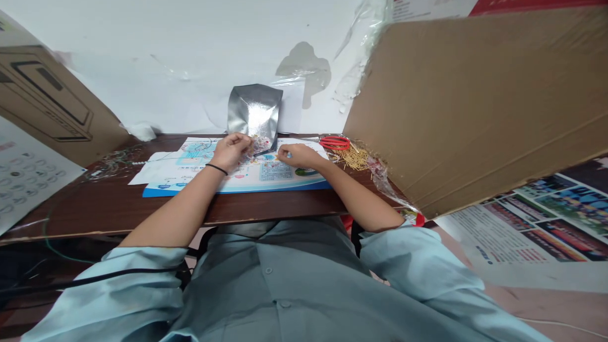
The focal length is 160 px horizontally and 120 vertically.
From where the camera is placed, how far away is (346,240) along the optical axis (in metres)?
0.411

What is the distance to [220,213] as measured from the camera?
0.298 m

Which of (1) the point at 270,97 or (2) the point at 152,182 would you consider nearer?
(2) the point at 152,182

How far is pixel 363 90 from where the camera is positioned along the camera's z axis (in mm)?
447

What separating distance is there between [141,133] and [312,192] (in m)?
0.537

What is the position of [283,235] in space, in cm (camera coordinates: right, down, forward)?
(-5.1, 22.0, 40.0)

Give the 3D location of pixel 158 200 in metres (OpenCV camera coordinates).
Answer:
(-0.304, 0.082, 0.320)

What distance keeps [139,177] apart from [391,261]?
0.527m

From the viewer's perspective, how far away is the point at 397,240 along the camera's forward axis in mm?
233

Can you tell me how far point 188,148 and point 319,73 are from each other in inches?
17.83

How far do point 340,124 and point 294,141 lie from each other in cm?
18.9

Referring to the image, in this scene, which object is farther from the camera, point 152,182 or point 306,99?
point 306,99

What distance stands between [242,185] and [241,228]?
17.9cm

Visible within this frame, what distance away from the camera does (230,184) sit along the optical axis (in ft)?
1.166

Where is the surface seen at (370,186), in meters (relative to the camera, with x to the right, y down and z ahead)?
(0.164, 0.052, 0.393)

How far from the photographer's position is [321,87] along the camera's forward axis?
45.1 centimetres

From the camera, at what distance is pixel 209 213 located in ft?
0.985

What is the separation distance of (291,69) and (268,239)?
572mm

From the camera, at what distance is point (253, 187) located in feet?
1.153

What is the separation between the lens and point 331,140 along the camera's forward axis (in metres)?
0.540
